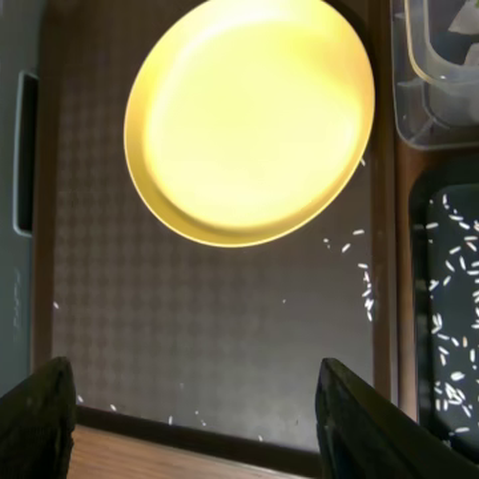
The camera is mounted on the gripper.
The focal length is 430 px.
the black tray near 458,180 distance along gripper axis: 18 centimeters.
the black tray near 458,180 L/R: Right.
